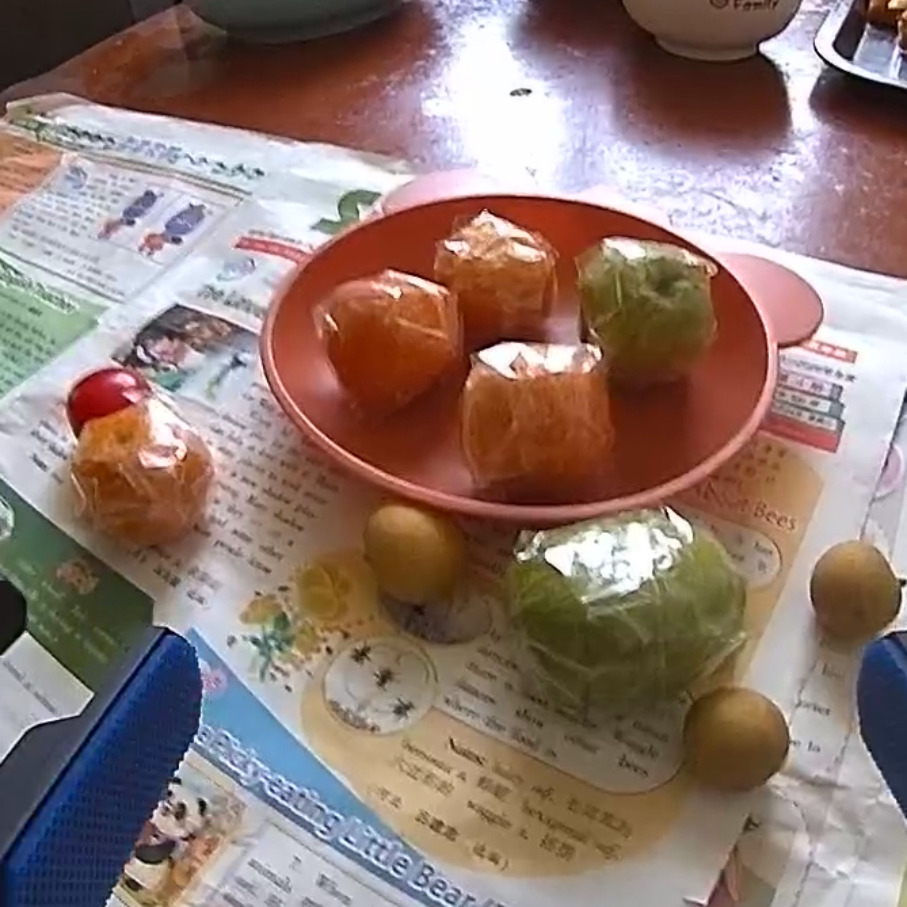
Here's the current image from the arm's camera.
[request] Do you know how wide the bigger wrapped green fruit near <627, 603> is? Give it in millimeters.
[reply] 50 millimeters
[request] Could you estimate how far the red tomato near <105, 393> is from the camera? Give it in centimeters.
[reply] 23.9 centimeters
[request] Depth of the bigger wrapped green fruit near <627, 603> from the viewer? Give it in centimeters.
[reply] 16.4 centimeters
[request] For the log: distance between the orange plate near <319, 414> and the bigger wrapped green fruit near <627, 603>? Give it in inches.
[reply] 4.5 inches
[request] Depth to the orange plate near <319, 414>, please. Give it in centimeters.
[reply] 23.5 centimeters
